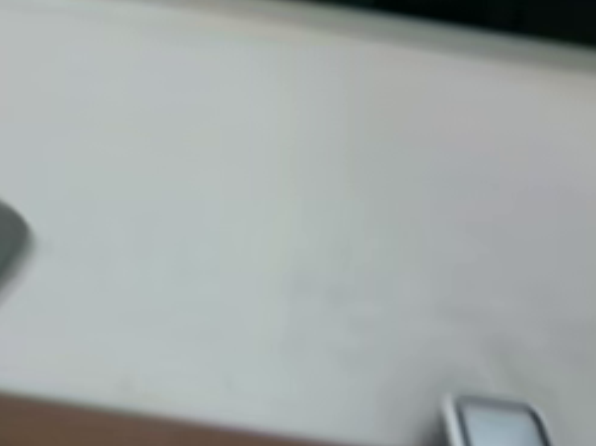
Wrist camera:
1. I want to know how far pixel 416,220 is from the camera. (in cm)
Roughly 67.1 centimeters.
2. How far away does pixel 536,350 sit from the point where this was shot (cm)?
I'd estimate 71.1 centimeters.
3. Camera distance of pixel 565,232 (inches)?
Its depth is about 26.9 inches.
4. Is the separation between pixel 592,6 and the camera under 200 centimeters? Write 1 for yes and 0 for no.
1
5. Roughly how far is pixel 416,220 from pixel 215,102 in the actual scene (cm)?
~19.5 centimeters
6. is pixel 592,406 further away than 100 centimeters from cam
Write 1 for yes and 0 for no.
0
